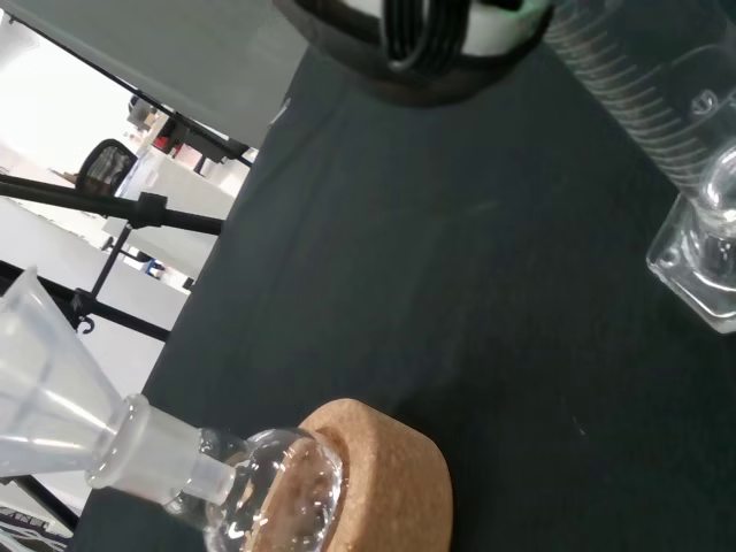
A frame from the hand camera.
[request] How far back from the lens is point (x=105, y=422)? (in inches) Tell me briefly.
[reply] Looks like 7.3 in.
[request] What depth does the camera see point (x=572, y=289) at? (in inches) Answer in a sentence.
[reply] The depth is 8.4 in.
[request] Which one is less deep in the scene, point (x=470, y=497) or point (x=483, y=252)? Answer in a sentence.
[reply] Point (x=470, y=497) is the nearer one.
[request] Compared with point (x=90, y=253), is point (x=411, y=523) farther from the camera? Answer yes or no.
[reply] no
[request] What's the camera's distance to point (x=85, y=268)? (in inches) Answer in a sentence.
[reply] I'd say 106.2 in.
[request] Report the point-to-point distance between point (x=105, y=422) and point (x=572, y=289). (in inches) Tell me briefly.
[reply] Somewhere around 5.4 in.
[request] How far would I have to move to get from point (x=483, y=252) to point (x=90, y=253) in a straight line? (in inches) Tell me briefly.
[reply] 106.9 in or so.
